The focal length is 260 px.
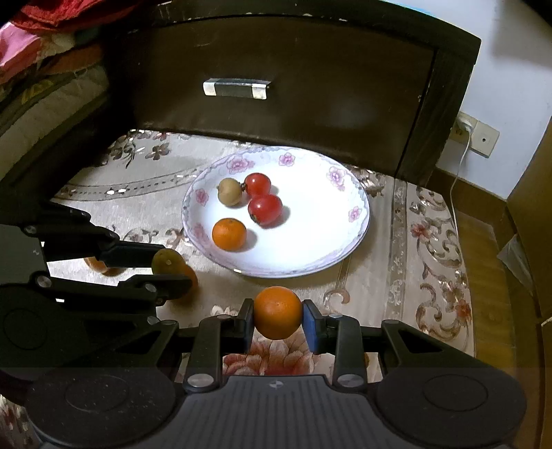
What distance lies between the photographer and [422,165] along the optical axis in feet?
0.923

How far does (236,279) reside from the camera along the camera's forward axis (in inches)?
8.80

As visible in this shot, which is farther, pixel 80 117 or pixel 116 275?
pixel 80 117

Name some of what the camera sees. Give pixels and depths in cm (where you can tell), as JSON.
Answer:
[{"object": "small orange", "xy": [228, 234], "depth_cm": 21.7}, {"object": "tan fruit", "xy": [229, 191], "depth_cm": 25.4}, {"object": "clear handle", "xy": [236, 88]}]

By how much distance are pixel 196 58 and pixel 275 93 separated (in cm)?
12.3

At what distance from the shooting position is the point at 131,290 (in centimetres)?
10.9

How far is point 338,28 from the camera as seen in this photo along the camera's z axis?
0.640 feet

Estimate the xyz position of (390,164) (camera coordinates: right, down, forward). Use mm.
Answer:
(148, -103, 302)

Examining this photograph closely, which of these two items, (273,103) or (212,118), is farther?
(212,118)

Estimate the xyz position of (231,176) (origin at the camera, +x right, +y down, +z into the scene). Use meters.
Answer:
(-0.054, -0.078, 0.287)

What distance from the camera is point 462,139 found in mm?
524

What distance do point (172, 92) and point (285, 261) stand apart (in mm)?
312

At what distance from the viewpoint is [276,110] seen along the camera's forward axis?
0.990ft

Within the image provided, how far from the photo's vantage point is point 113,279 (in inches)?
8.56

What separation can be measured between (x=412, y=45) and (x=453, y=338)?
29.3 centimetres

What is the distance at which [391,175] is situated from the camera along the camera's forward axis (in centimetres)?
31.4

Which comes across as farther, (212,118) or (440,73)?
(212,118)

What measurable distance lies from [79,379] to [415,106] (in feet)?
1.116
